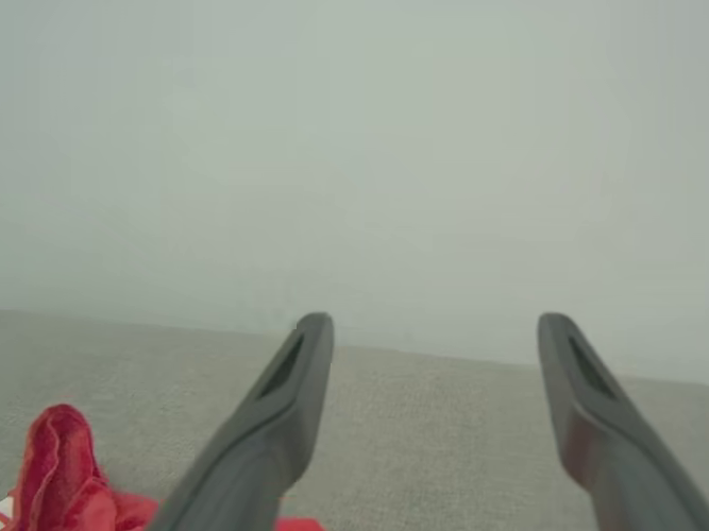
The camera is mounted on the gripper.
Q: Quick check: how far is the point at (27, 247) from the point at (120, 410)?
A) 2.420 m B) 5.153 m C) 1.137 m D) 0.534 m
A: D
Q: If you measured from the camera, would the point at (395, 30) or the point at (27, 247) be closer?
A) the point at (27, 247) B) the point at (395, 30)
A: B
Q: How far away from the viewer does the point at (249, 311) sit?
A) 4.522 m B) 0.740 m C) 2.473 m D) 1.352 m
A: B
